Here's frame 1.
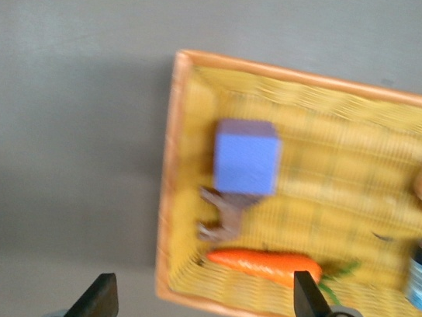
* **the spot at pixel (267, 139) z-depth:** 0.285 m
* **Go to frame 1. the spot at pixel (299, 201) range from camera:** 0.369 m
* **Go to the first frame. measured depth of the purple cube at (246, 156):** 0.291 m
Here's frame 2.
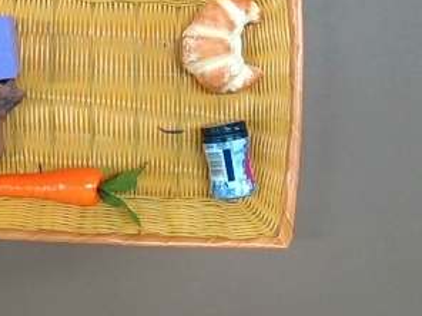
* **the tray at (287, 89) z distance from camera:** 0.578 m
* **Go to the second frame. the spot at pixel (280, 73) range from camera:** 0.582 m
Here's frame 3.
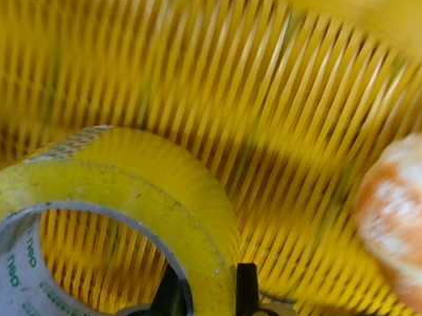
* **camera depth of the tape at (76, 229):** 0.220 m
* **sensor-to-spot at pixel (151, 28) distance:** 0.165 m
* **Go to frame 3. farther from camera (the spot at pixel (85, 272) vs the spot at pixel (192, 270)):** The spot at pixel (85, 272)
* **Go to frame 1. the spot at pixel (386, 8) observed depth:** 0.306 m
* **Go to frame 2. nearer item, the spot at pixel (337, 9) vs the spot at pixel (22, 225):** The spot at pixel (22, 225)
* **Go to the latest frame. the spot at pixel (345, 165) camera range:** 0.174 m
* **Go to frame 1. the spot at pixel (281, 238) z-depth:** 0.385 m
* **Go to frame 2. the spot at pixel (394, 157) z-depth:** 0.658 m
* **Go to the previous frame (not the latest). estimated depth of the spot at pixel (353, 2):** 0.630 m
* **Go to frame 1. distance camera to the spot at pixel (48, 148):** 0.395 m
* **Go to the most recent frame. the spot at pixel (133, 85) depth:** 0.177 m
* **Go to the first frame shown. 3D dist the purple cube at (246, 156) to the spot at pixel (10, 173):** 0.325 m
